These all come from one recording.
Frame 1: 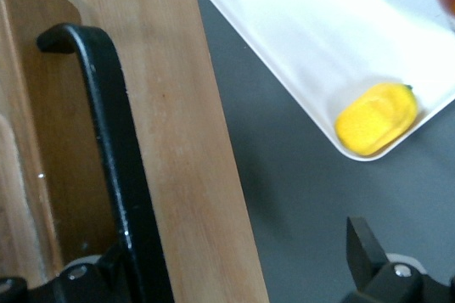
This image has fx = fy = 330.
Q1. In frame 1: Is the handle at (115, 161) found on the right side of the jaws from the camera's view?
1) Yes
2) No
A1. 2) No

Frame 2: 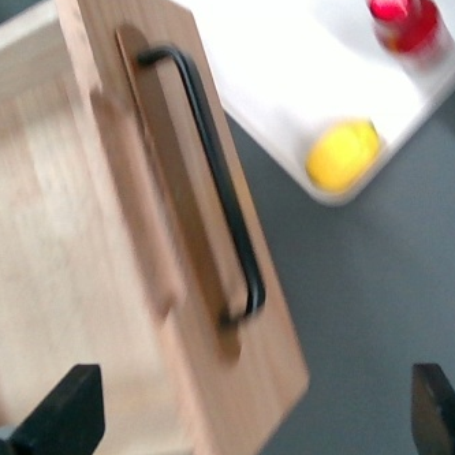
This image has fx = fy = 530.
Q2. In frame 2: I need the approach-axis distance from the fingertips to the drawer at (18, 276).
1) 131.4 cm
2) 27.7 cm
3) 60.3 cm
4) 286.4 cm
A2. 2) 27.7 cm

